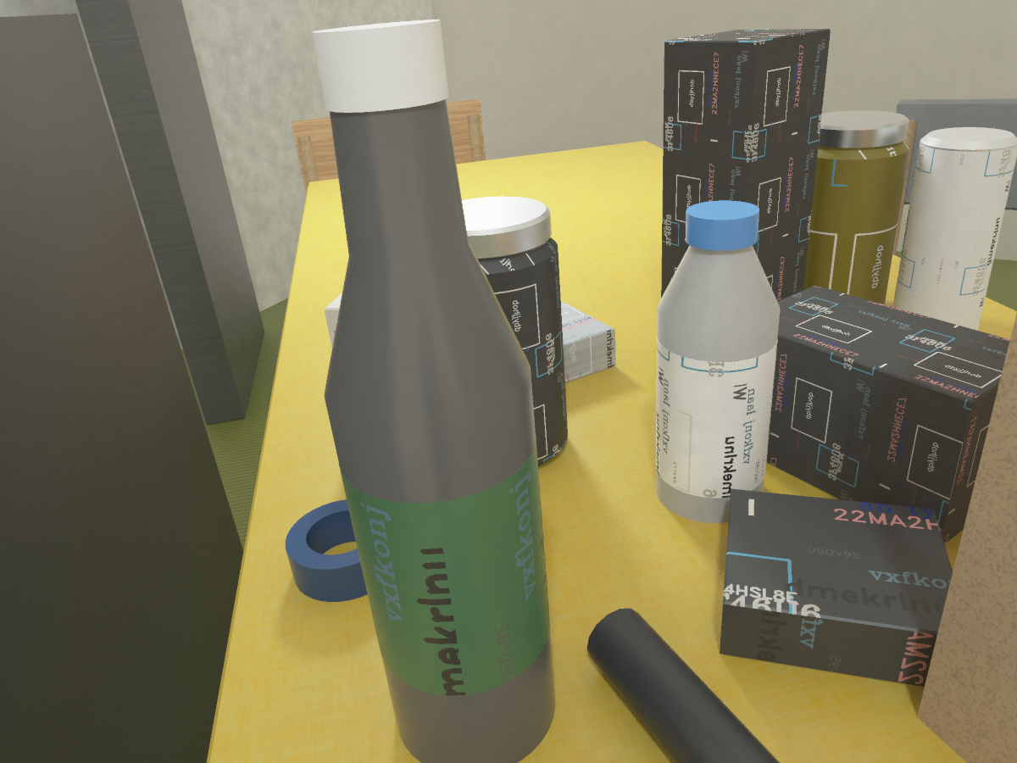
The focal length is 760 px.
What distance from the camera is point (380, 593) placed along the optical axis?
230 mm

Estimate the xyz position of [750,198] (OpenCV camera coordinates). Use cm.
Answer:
(14.8, -11.2, 46.5)

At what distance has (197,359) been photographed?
2.138 meters

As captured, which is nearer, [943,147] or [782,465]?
[782,465]

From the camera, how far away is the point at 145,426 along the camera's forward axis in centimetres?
100.4

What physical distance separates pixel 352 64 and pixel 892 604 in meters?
0.254

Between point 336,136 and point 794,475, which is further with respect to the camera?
point 794,475

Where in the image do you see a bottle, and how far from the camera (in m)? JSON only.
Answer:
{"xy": [432, 416], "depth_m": 0.194}

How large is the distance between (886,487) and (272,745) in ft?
0.925

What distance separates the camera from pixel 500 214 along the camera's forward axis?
0.372 m

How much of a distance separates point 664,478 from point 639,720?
128 mm

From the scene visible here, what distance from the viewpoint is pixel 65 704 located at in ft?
2.237

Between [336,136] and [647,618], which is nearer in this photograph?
[336,136]

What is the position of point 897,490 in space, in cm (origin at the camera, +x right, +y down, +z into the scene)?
(17.6, 4.9, 34.4)

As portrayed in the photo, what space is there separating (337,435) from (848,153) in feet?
1.391

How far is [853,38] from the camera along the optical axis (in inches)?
110.84

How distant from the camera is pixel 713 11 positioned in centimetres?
301.4

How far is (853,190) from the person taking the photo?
0.500m

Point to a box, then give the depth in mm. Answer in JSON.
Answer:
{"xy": [745, 139], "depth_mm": 450}
